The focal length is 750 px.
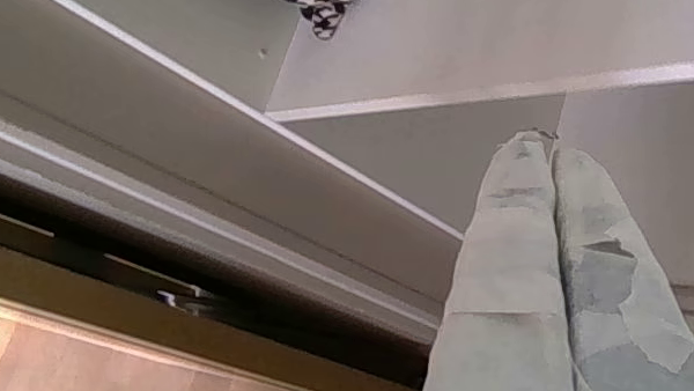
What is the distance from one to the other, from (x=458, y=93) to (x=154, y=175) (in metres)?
0.299

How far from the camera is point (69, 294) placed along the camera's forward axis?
78.4cm

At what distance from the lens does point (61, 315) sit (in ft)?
2.540

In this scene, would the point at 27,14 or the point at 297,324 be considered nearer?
the point at 27,14

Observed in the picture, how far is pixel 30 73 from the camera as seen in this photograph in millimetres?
647

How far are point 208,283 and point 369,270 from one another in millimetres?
198

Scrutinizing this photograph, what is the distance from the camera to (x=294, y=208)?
805mm

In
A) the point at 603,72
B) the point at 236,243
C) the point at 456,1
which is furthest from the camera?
the point at 236,243

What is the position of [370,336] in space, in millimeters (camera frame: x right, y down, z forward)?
(37, 201, 1072)

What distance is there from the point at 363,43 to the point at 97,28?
0.735 feet

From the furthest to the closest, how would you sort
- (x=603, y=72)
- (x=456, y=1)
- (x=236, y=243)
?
(x=236, y=243) → (x=456, y=1) → (x=603, y=72)

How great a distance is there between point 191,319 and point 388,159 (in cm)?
28.1

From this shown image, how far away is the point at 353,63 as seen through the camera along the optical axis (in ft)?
2.201

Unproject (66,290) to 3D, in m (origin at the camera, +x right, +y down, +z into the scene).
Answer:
(-0.268, 0.094, 0.782)

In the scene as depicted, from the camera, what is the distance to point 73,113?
0.665 m

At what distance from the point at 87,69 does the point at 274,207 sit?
217 millimetres

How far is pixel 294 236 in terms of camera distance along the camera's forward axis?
804 millimetres

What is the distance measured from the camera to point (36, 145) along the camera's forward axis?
2.170 ft

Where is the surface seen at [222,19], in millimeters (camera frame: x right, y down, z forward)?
(-111, -163, 722)

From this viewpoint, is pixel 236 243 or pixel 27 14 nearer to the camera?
pixel 27 14

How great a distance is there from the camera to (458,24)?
585 millimetres

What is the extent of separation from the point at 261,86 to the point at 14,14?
21.2 centimetres

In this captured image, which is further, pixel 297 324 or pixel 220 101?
pixel 297 324
